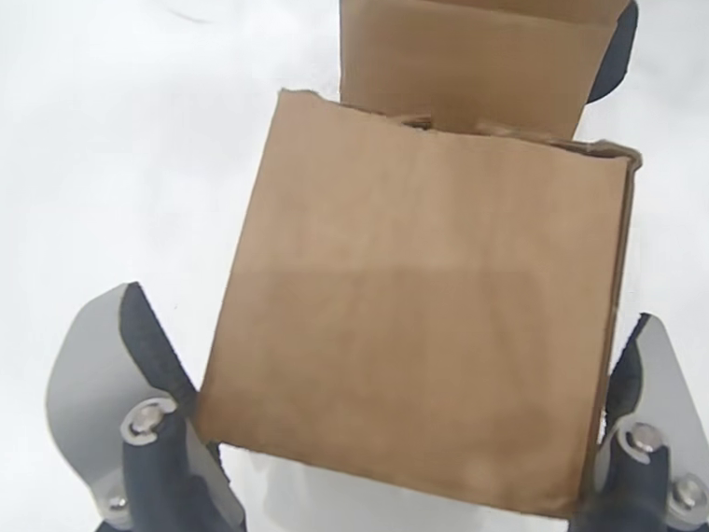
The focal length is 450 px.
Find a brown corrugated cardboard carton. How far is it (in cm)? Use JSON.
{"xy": [416, 316], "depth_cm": 9.0}
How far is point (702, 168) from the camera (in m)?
0.189
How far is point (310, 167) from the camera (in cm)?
9.8
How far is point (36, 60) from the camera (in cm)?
20.6
